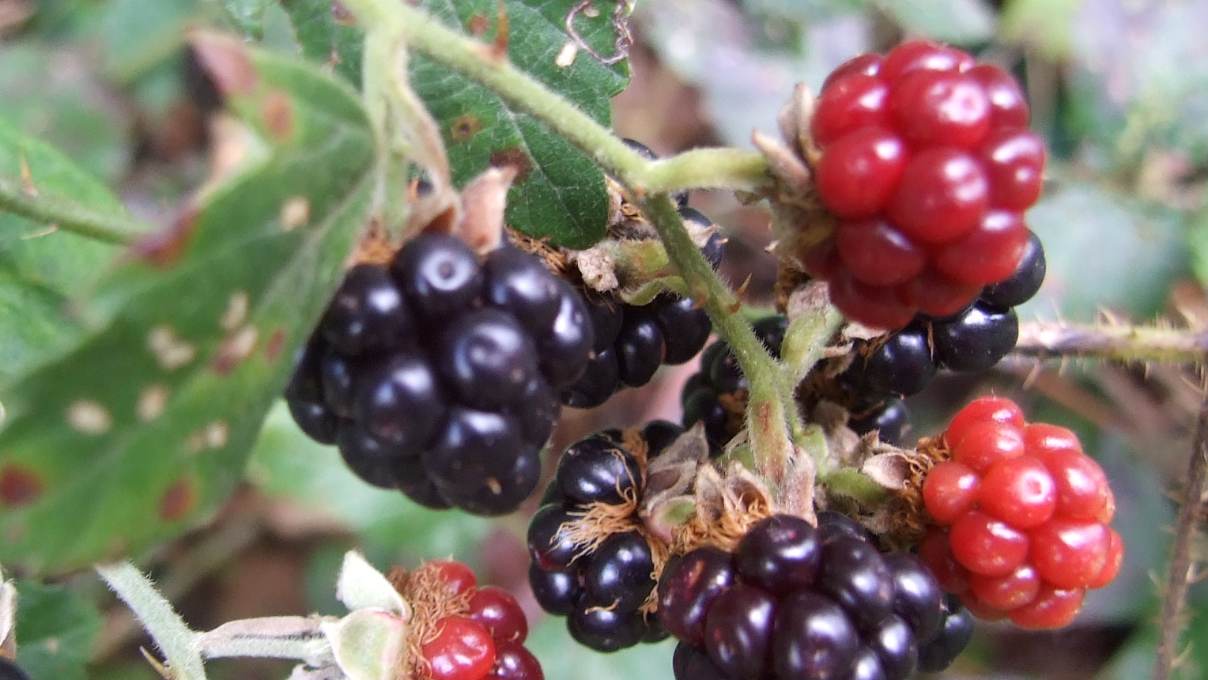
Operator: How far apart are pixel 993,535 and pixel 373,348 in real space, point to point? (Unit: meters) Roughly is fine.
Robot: Somewhere around 0.04 meters.
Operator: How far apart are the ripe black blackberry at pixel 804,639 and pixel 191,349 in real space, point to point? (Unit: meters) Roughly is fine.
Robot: Somewhere around 0.04 meters.
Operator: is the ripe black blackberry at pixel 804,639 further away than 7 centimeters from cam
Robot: Yes.
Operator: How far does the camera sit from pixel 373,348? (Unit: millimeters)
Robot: Roughly 87 millimeters.
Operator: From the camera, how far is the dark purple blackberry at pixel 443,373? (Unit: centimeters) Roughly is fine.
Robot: Roughly 9 centimeters from the viewpoint.
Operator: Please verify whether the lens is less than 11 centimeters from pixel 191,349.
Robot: Yes.
